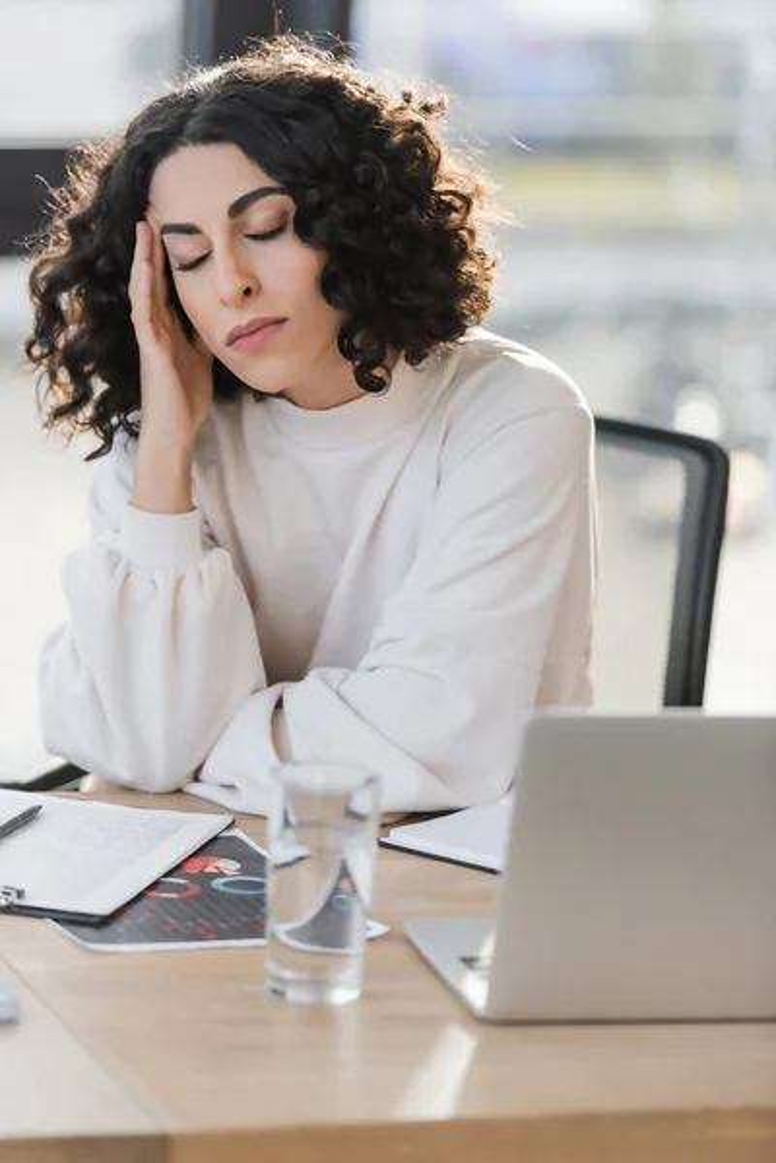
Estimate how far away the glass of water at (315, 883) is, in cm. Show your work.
Edges: (326, 764), (314, 1004)
Actual size ≈ 14.8 cm
Size in pixels = √((326 − 314)² + (1004 − 764)²) = 240 px
Focal length ≈ 3260 px
Depth = focal length × actual size ÷ size in pixels = 3260 × 14.8 ÷ 240 = 201.0 cm
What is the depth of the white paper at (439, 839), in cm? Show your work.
Edges: (380, 838), (505, 855)
Actual size ≈ 9.2 cm
Size in pixels = √((505 − 380)² + (855 − 838)²) = 126 px
Depth = focal length × actual size ÷ size in pixels = 3260 × 9.2 ÷ 126 = 238.0 cm
